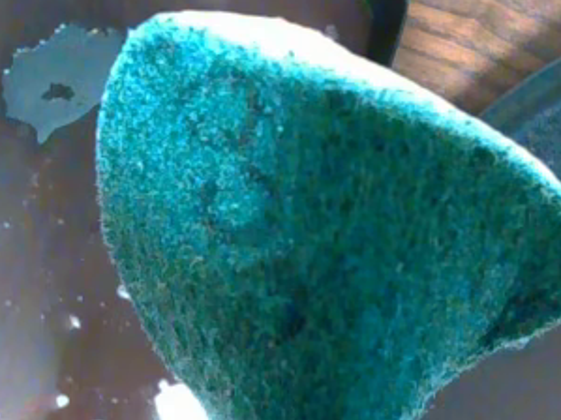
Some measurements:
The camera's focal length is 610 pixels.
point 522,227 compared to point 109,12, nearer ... Point 522,227.
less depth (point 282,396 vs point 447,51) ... Point 282,396.
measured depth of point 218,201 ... 3 inches.
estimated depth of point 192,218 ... 3 inches.
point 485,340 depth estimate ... 3 inches.
